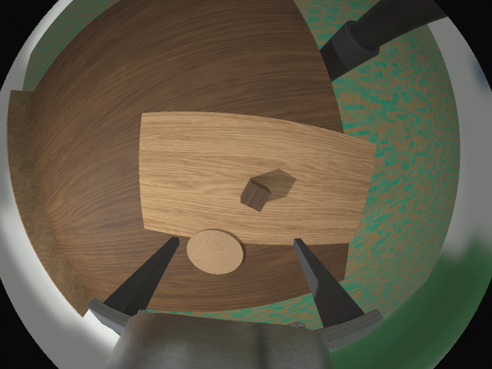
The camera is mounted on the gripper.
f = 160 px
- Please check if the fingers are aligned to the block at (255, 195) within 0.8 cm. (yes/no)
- No.
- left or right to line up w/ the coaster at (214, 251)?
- Left.
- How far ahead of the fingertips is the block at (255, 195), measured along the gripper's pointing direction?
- Approximately 12.2 cm.
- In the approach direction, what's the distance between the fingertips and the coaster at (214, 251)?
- Approximately 14.7 cm.
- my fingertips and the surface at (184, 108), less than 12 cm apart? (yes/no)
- No.
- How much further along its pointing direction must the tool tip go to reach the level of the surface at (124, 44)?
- Approximately 14.7 cm.
